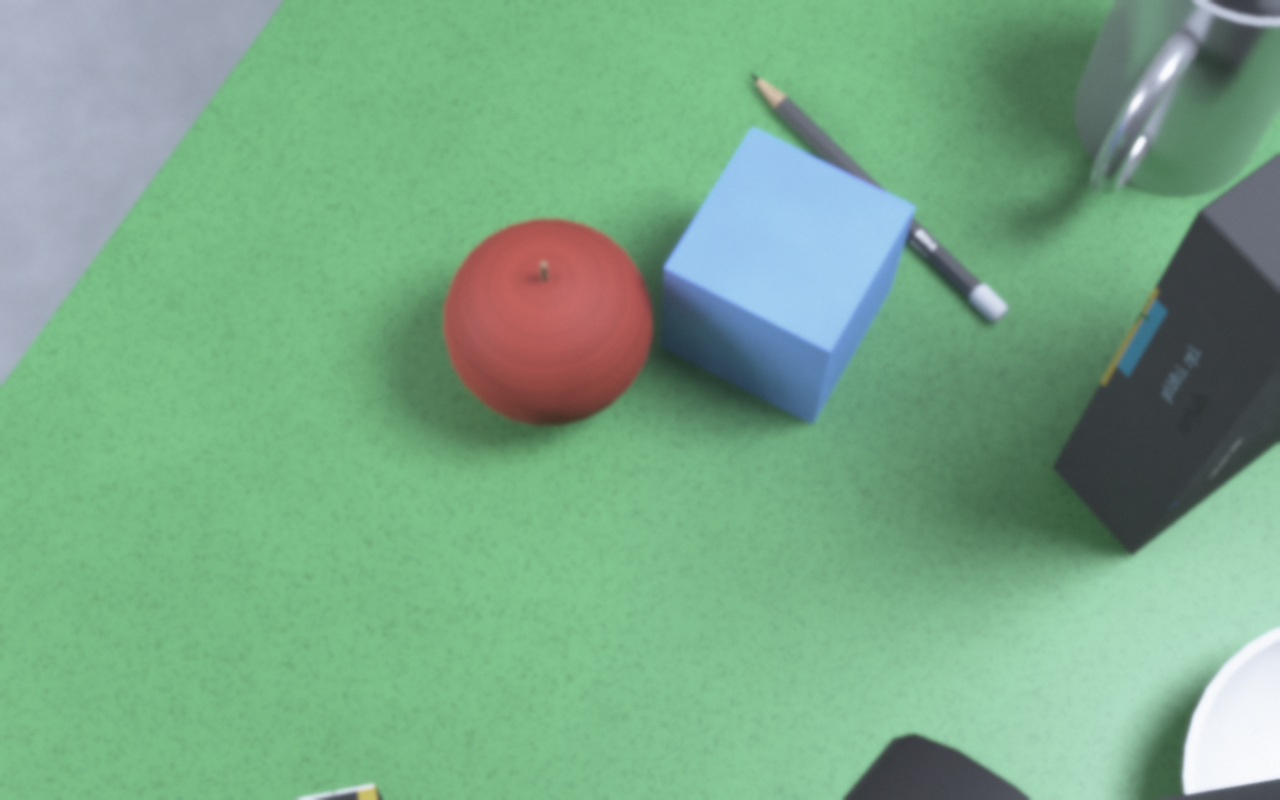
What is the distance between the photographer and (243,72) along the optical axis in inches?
28.56

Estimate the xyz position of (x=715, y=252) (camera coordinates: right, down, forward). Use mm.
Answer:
(25, -48, 629)

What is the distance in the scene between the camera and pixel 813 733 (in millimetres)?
628

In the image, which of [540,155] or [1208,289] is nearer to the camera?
[1208,289]

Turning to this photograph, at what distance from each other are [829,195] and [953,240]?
0.267 feet

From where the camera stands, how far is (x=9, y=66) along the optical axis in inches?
66.33

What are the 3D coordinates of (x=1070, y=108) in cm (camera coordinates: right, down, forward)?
(16.2, -11.0, 72.2)

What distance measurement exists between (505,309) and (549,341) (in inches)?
0.70

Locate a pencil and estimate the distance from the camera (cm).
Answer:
[916, 229], 69.3 cm

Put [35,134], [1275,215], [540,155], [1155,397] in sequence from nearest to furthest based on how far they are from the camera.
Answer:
[1275,215] → [1155,397] → [540,155] → [35,134]

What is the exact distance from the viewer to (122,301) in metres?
0.687

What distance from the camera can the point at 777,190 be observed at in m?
0.638

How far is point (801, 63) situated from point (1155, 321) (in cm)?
22.7

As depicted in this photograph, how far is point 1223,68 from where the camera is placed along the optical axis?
0.630m

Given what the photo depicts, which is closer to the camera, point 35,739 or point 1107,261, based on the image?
point 35,739

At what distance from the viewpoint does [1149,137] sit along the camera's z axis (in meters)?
0.678

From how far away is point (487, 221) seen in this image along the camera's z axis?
701 millimetres
